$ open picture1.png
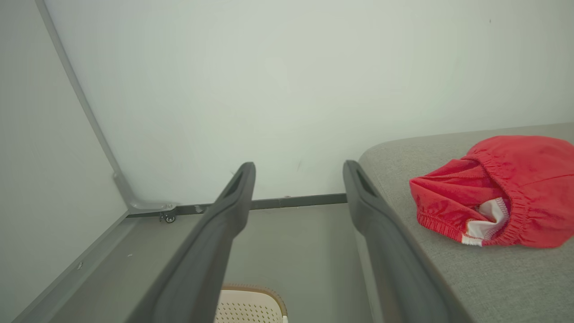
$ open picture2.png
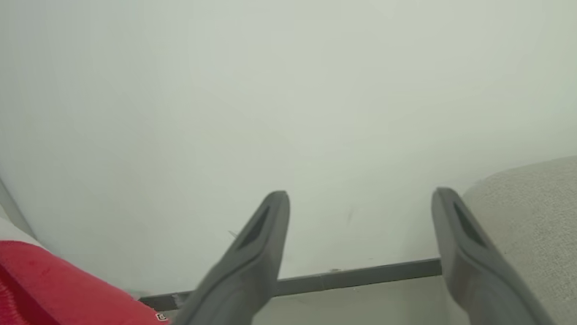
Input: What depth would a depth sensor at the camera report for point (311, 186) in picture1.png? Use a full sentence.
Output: The photo places point (311, 186) in picture1.png at a depth of 897 mm.
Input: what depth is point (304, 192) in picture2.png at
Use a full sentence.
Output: From the lens, point (304, 192) in picture2.png is about 769 mm away.
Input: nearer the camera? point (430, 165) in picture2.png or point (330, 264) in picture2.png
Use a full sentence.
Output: Of point (430, 165) in picture2.png and point (330, 264) in picture2.png, the lower depth value goes to point (430, 165) in picture2.png.
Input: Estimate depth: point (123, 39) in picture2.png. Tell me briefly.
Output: Point (123, 39) in picture2.png is at a depth of 712 mm.
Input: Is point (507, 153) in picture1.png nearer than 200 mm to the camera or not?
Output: no
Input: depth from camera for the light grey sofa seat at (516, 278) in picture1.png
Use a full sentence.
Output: Looking through the camera, the light grey sofa seat at (516, 278) in picture1.png is about 203 mm away.
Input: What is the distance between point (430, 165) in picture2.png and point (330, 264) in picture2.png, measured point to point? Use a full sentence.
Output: The straight-line distance between point (430, 165) in picture2.png and point (330, 264) in picture2.png is 329 mm.
